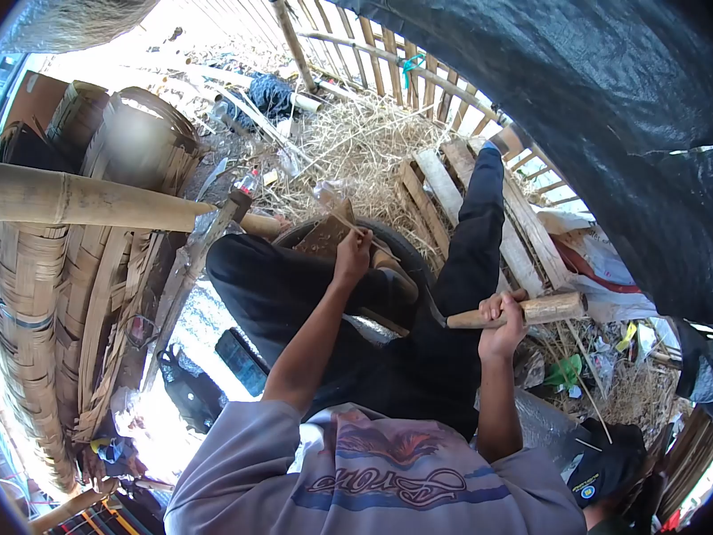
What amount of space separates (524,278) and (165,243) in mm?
1111

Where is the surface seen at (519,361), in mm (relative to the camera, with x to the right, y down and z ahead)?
(701, 407, 976)

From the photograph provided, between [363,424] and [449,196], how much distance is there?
0.695 metres

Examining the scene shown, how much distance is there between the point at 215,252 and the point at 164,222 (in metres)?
0.201

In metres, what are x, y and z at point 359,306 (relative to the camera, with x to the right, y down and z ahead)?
(0.008, 0.093, 0.659)

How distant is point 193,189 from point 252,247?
114.4cm

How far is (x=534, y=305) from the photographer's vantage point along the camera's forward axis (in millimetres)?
303

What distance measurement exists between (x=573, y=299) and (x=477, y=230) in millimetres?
305

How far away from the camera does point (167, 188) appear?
20.71 inches

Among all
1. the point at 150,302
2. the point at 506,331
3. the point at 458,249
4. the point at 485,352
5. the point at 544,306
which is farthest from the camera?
the point at 150,302

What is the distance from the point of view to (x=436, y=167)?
82.2cm

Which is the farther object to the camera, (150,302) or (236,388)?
(150,302)

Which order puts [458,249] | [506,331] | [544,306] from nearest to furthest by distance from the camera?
[544,306] < [506,331] < [458,249]

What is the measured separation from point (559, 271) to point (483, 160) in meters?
0.443

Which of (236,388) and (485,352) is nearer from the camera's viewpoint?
(485,352)

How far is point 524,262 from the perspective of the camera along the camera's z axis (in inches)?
29.43

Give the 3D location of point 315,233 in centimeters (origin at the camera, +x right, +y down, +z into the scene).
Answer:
(-11.2, -9.3, 73.4)

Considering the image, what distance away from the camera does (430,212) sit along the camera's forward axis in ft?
2.752

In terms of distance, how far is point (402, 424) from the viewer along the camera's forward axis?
13.02 inches

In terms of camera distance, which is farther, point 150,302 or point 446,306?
point 150,302

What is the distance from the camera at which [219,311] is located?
0.632 metres

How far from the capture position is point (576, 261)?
800mm

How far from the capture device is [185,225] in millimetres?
565
